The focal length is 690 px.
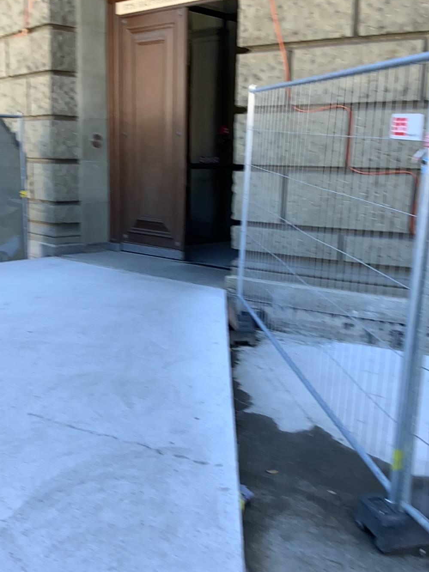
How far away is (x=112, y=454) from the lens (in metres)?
3.32

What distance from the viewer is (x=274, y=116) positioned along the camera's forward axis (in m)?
4.74

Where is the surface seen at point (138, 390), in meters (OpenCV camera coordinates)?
(-0.46, 0.63, 4.14)

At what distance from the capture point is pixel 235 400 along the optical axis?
454cm

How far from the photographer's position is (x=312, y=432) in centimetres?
402

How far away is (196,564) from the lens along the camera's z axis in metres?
2.52

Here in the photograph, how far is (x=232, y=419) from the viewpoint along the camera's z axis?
162 inches

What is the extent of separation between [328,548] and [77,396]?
178cm

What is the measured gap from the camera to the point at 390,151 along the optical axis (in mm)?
2954

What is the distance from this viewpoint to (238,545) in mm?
2682

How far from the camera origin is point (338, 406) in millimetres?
4386

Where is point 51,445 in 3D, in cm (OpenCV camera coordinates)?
(-81, 79, 339)

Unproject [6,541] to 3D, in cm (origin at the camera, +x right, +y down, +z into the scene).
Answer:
(-79, 97, 260)
